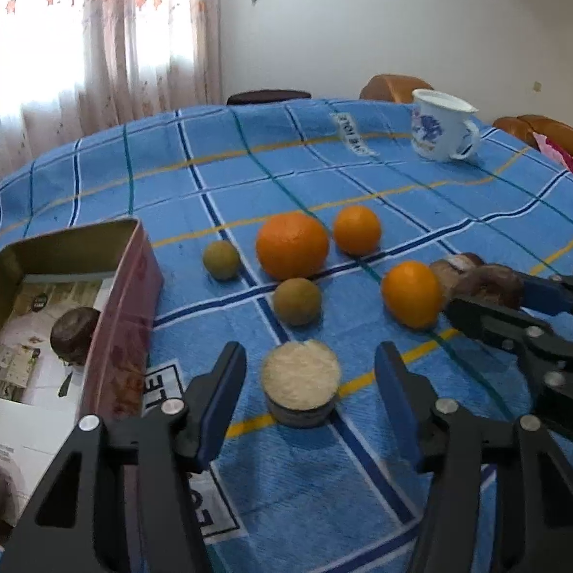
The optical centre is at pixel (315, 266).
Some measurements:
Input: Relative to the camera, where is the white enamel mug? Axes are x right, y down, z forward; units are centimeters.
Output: (19.0, -21.2, 35.3)
